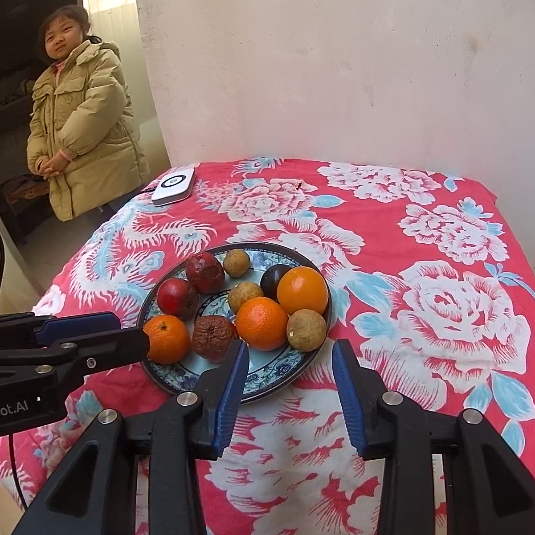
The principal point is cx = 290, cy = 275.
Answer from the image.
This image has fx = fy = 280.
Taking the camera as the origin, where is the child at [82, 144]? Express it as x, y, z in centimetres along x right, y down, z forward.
(-57.1, -35.9, 51.5)
